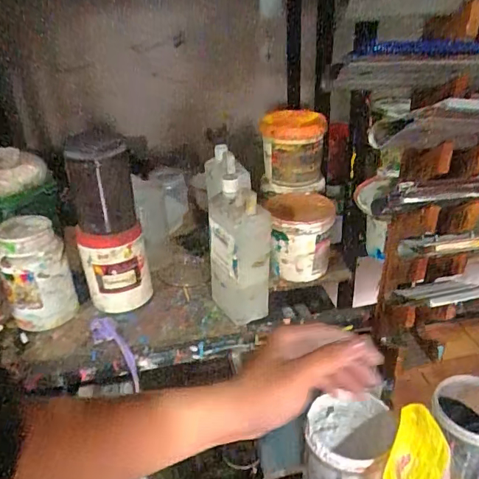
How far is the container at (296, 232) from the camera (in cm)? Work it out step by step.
Edges: (300, 192), (300, 283)
Real size ≈ 16.7 cm
Size in pixels = 283 − 192 = 91 px
Focal length ≈ 470 px
Depth = focal length × real size / size in pixels = 470 × 16.7 / 91 = 86.3 cm
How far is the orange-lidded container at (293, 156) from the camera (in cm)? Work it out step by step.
Edges: (292, 109), (292, 192)
Real size ≈ 16.3 cm
Size in pixels = 192 − 109 = 83 px
Depth = focal length × real size / size in pixels = 470 × 16.3 / 83 = 92.3 cm
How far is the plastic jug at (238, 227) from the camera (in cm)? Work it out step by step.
Edges: (234, 155), (234, 323)
Real size ≈ 26.7 cm
Size in pixels = 323 − 155 = 168 px
Depth = focal length × real size / size in pixels = 470 × 26.7 / 168 = 74.7 cm
